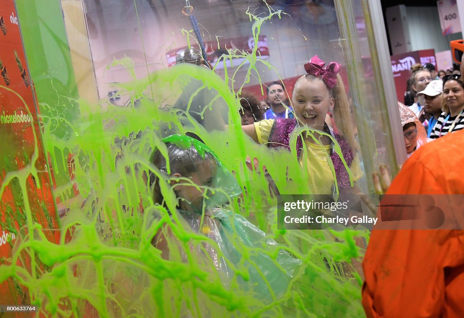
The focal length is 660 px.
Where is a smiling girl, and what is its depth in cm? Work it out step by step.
Position in the image: (319, 132)
Edges: (306, 64), (328, 194)
Apparent size = √((328 − 306)² + (194 − 64)²) = 132 px
Actual size ≈ 54.1 cm
Depth = focal length × actual size ÷ apparent size = 660 × 54.1 ÷ 132 = 270.5 cm
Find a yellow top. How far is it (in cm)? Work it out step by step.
Position in the image: (312, 161)
Edges: (254, 123), (355, 180)
Apparent size = √((355 − 254)² + (180 − 123)²) = 116 px
Actual size ≈ 47.6 cm
Depth = focal length × actual size ÷ apparent size = 660 × 47.6 ÷ 116 = 270.8 cm
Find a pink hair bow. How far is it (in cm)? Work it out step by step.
Position in the image: (323, 71)
Edges: (307, 62), (336, 78)
Apparent size = √((336 − 307)² + (78 − 62)²) = 33 px
Actual size ≈ 13.4 cm
Depth = focal length × actual size ÷ apparent size = 660 × 13.4 ÷ 33 = 268.0 cm
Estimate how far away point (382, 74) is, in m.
2.686
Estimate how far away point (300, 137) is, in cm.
270.9
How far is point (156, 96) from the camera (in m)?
2.680
